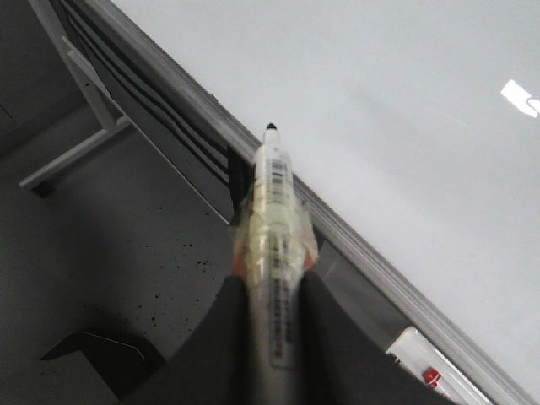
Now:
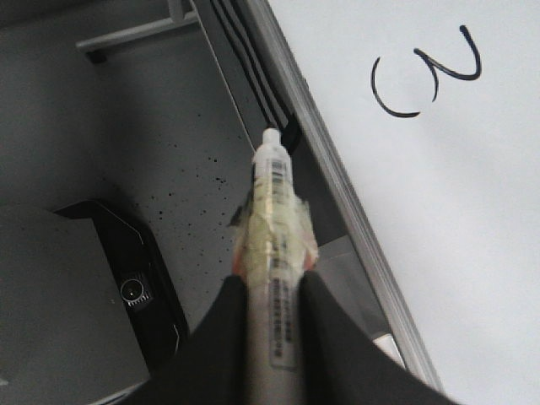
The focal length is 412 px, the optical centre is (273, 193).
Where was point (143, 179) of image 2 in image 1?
[125, 291]
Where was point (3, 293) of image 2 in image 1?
out of view
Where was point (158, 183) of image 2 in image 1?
[140, 289]
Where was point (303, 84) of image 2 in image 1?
[211, 100]
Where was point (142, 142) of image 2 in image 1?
[112, 254]
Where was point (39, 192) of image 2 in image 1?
[21, 346]
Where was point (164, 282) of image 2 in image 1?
hidden
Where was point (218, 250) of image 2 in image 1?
hidden
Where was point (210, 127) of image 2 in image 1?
[175, 215]
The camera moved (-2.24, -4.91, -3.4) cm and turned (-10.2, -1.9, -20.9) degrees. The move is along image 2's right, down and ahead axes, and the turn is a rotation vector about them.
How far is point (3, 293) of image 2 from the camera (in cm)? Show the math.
In image 1: out of view, so can't triangulate
Estimated depth ≈ 56.0 cm
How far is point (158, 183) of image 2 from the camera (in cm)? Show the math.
In image 1: (140, 289)
Lens distortion: small
Without the rotation = (140, 289) rotated by (10.2, 1.9, 20.9) degrees = (145, 165)
Shift in y = 165 - 183 = -18 px
Pixels from centre = 165 - 193 = -28 px
Depth = (focal length · move down - pixels from centre · move ahead) / shift = (412 · (-4.91) - (-28) · (-3.4)) / (-18) = (-2022.92 - 95.2) / (-18) = -2118.12 / (-18) = 117.7 cm
